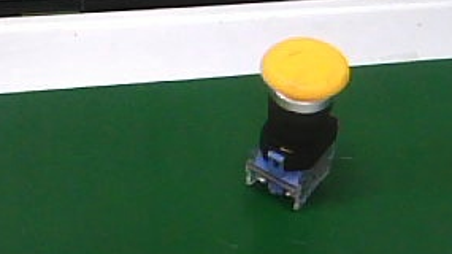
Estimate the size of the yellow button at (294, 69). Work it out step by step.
True size ≈ 3.6 cm
Edges: (262, 69), (349, 69)
Size in pixels = 349 - 262 = 87 px
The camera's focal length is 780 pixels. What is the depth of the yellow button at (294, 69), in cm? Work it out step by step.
Depth = focal length × true size / size in pixels = 780 × 3.6 / 87 = 32.3 cm
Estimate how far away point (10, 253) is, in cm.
34.6
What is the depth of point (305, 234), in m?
0.36
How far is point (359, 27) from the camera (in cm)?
58.2
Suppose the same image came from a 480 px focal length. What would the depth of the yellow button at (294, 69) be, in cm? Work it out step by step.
Depth = focal length × true size / size in pixels = 480 × 3.6 / 87 = 19.9 cm
